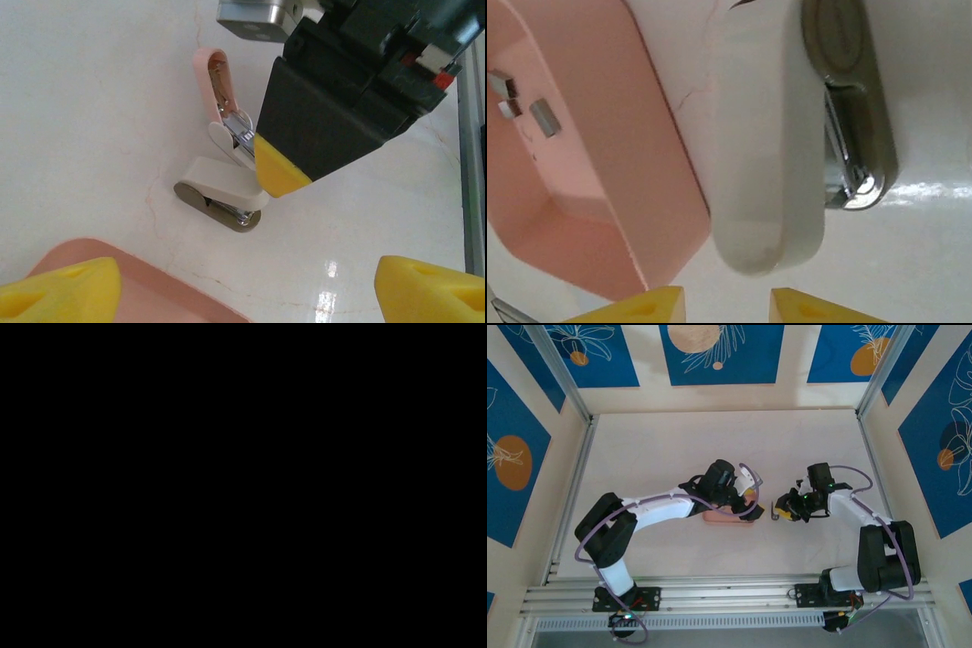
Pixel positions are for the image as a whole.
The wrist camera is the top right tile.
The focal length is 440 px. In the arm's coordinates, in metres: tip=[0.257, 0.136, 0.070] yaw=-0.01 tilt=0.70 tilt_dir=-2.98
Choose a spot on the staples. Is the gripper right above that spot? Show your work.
Staples: pixel (543, 117)
Going straight down, the gripper lands at: (767, 266)
Error right in the image ≈ -0.177 m
Error up in the image ≈ -0.036 m, ignoring height (the point only appears above the landing spot because of the viewpoint)
Image right, in the arm's axes = (cos(yaw), sin(yaw)) = (cos(-0.01), sin(-0.01)) = (1.000, -0.010)
Image up, in the arm's axes = (-sin(yaw), cos(yaw)) = (0.010, 1.000)
Move = error right × image right + error up × image up = -0.177 × (1.000, -0.010) + (-0.036) × (0.010, 1.000) = (-0.177, -0.034) m
New position = tip + move = (0.257, 0.136) + (-0.177, -0.034) = (0.080, 0.102) m
Length of the move = √((-0.177)² + (-0.034)²) = 0.180 m
Lined up (within 0.02 m)? 0.180 ≥ 0.02, so no
